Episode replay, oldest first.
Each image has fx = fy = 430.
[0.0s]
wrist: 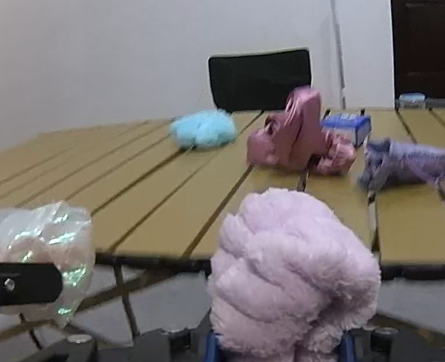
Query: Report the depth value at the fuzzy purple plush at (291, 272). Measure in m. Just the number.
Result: 0.104
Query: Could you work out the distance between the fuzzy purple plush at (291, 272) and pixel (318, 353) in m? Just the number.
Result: 0.028
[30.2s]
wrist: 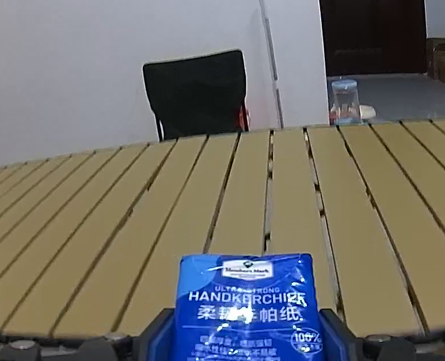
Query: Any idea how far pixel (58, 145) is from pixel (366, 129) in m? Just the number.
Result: 1.851
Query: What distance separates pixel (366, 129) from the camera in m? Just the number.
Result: 0.726
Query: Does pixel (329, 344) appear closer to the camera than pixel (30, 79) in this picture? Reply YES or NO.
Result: YES
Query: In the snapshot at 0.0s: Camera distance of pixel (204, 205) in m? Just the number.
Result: 0.363
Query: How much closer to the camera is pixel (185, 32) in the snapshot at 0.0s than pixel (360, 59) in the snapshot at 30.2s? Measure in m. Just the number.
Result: 1.985
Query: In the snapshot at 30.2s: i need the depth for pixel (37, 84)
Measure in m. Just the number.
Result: 2.068
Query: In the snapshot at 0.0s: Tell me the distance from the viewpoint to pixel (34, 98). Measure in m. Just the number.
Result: 2.369
